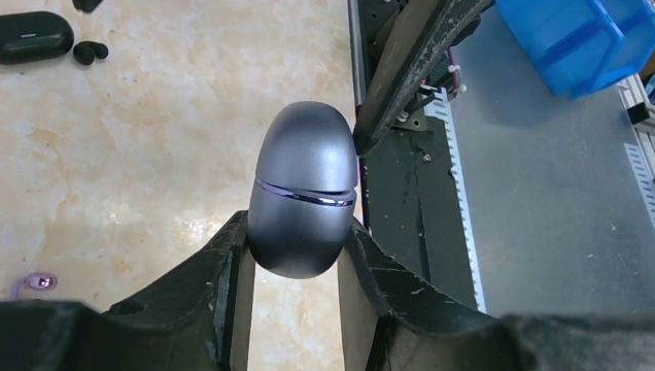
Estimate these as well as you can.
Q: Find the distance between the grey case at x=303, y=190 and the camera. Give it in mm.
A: 107 millimetres
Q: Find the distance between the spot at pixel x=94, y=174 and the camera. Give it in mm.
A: 324 millimetres
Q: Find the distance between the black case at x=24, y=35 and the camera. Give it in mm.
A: 312 millimetres
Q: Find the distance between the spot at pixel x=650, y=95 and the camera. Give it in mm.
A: 2720 millimetres
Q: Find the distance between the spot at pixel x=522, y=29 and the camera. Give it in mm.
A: 662 millimetres
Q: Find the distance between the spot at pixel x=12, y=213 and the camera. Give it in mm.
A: 289 millimetres
